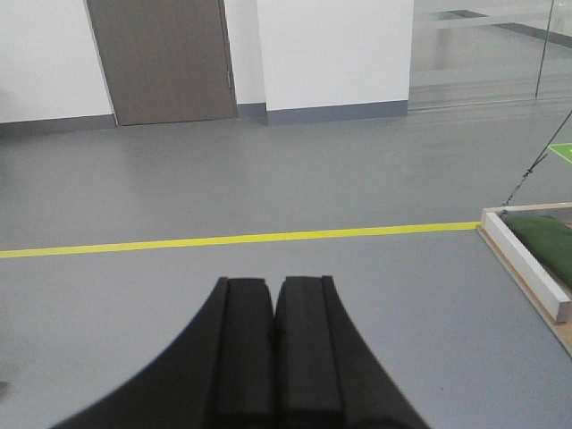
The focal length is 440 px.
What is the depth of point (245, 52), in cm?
297.4
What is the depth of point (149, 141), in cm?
289.0
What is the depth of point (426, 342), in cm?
121.2
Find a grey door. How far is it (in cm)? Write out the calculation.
Location: (164, 57)
Edge pixels: (102, 63), (229, 55)
Apparent span = √((229 − 102)² + (63 − 55)²) = 127 px
Physical span ≈ 88.3 cm
Depth = focal length × physical span ÷ apparent span = 440 × 88.3 ÷ 127 = 305.9 cm
